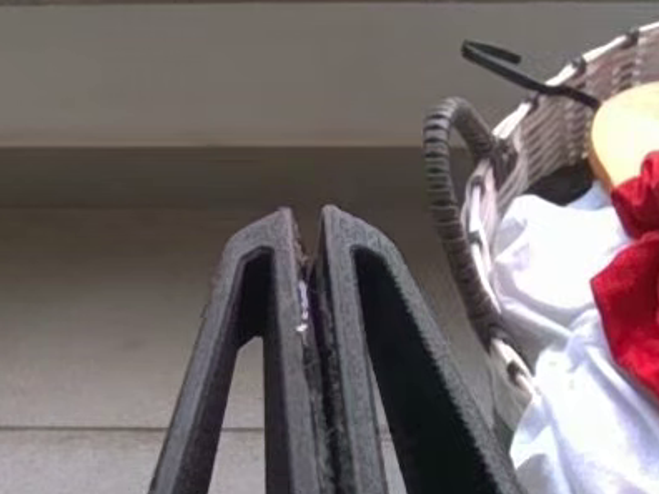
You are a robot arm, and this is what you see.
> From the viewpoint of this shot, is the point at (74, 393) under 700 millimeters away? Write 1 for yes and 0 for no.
0
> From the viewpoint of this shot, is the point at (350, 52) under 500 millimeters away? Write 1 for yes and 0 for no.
0
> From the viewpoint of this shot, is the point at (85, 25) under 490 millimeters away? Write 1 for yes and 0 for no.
0
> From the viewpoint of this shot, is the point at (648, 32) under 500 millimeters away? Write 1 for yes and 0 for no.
0
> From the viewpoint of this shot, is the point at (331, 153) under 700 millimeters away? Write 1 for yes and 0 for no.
0
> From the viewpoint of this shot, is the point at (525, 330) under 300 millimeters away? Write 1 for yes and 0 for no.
0
